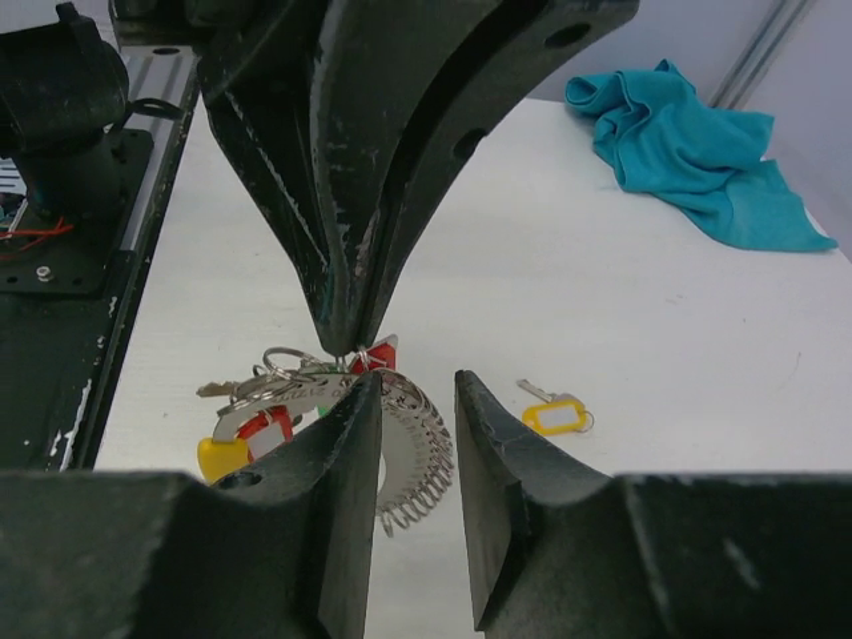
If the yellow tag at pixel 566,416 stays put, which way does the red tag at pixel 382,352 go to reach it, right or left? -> Right.
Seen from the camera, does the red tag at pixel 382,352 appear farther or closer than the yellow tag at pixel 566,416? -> Closer.
